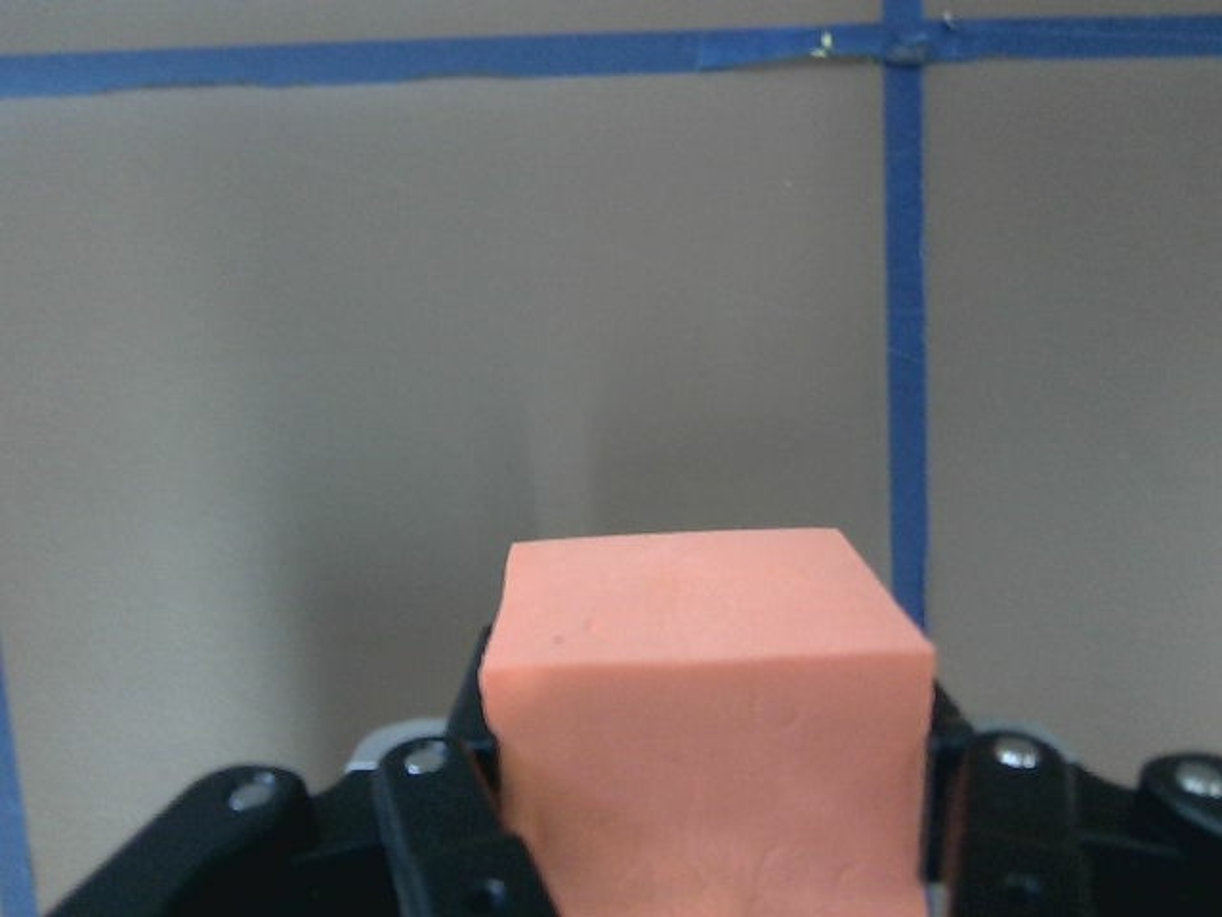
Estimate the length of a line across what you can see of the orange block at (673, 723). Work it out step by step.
Real span ≈ 5.7 cm
Edge pixels: (489, 723), (928, 723)
Apparent span = 928 - 489 = 439 px
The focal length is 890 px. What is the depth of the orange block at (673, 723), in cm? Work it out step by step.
Depth = focal length × real span / apparent span = 890 × 5.7 / 439 = 11.6 cm
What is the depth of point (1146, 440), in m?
0.232
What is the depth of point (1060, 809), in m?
0.097
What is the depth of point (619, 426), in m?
0.227
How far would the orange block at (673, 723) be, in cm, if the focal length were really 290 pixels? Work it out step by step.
Depth = focal length × real span / apparent span = 290 × 5.7 / 439 = 3.8 cm
